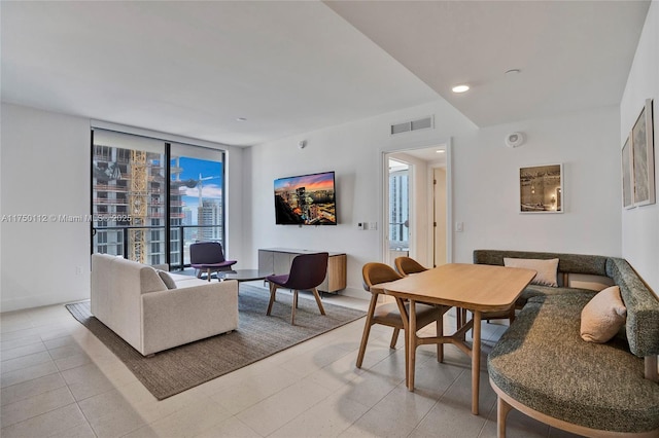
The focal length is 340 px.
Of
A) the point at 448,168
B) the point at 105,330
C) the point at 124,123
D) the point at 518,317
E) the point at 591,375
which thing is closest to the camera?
the point at 591,375

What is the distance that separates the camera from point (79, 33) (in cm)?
266

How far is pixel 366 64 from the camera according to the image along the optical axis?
10.5 feet

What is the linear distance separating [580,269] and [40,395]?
459cm

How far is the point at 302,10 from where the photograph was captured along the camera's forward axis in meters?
2.37

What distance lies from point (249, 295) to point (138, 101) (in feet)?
9.89

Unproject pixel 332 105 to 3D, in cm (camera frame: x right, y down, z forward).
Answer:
(3, -148, 437)

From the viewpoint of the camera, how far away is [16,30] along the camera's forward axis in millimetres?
2619

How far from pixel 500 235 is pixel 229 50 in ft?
11.2

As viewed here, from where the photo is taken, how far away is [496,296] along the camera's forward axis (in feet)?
6.71

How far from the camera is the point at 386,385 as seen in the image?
7.90 feet

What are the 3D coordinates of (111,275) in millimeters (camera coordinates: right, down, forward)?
(-2198, 566, 3383)

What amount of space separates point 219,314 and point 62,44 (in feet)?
8.94

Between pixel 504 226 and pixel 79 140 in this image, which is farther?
pixel 79 140

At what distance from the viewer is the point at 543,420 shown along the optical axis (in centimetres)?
147

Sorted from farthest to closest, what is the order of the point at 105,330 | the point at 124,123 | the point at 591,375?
1. the point at 124,123
2. the point at 105,330
3. the point at 591,375

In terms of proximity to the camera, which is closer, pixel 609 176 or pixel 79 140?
pixel 609 176

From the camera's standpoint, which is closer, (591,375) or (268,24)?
(591,375)

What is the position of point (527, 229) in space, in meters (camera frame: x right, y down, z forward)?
(2.17, 0.12, 3.67)

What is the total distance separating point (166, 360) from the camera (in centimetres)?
280

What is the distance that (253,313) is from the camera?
164 inches

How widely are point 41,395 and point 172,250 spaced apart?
12.8 ft

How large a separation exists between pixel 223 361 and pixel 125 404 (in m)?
0.76
